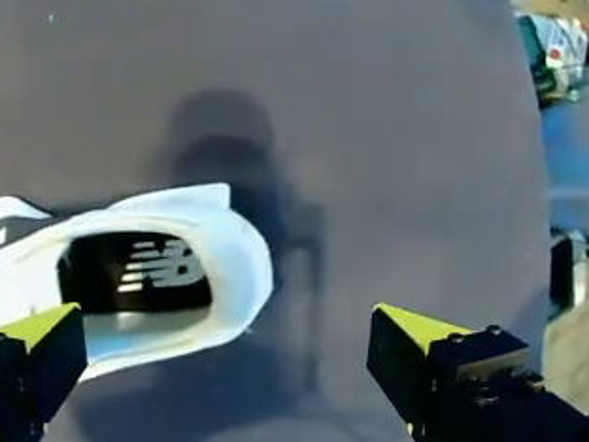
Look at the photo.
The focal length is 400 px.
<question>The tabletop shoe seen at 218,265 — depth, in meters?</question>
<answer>about 0.159 m</answer>
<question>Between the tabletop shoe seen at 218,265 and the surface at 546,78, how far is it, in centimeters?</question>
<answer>about 97.7 cm</answer>
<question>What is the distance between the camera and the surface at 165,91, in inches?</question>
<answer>about 9.8 in</answer>
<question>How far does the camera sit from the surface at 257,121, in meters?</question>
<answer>about 0.262 m</answer>
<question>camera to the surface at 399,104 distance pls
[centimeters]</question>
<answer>about 28.1 cm</answer>
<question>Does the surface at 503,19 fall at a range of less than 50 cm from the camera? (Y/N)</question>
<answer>Y</answer>
